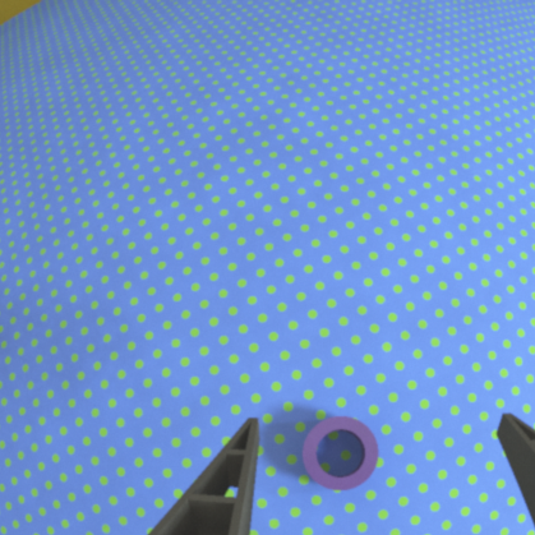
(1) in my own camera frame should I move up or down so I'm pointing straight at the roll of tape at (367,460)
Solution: Down from the camera's view.
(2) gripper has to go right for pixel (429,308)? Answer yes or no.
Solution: yes
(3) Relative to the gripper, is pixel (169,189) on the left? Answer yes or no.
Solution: yes
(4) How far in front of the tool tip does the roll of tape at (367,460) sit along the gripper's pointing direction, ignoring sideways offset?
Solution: Estimated 3.0 in.
